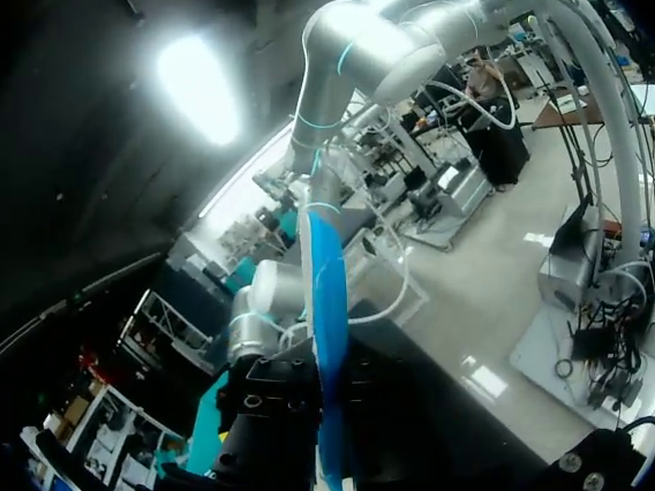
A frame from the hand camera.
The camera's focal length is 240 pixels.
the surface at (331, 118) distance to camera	427 millimeters
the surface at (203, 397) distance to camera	668 millimeters
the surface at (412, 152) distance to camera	1869 millimeters
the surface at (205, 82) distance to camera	1983 millimeters
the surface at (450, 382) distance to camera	326 millimeters
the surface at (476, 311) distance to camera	1145 millimeters
